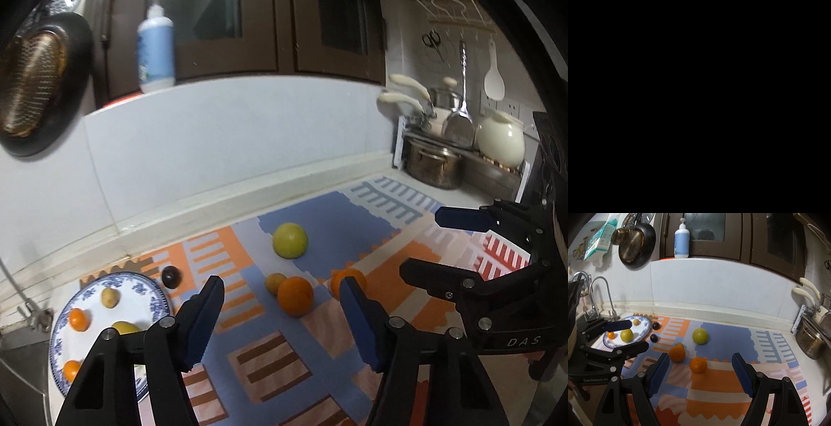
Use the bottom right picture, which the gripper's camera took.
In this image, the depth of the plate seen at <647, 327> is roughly 341 millimeters.
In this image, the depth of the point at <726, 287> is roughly 368 millimeters.
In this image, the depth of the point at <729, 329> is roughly 374 millimeters.
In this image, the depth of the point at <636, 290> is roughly 424 millimeters.
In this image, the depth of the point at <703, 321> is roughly 423 millimeters.
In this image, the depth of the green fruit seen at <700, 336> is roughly 287 millimeters.
